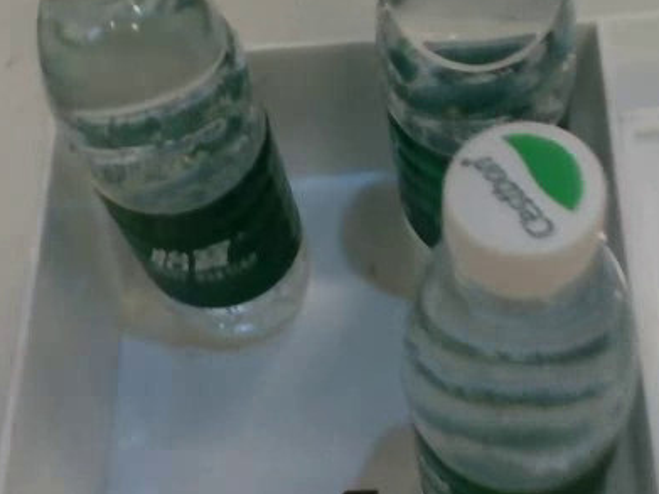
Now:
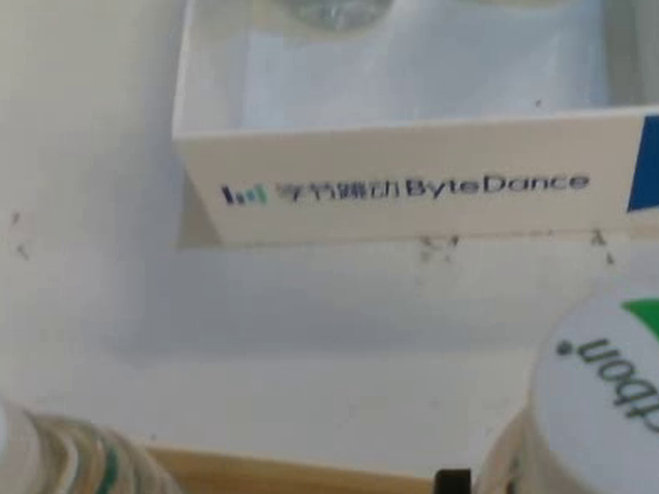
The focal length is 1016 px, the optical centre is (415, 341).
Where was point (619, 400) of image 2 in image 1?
moved
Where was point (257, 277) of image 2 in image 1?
out of view
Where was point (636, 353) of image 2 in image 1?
moved
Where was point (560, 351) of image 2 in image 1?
moved
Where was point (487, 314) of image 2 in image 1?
out of view
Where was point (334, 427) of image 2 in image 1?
out of view
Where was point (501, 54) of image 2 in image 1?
hidden
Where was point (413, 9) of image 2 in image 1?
[329, 305]
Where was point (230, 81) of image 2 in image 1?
[87, 435]
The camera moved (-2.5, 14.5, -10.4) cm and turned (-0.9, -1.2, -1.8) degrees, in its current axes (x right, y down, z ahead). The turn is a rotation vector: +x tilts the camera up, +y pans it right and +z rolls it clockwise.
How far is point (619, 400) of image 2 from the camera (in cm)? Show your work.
In image 1: it moved, so can't triangulate
Depth ≈ 13.0 cm
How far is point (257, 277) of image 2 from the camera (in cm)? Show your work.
In image 1: out of view, so can't triangulate
Depth ≈ 45.6 cm
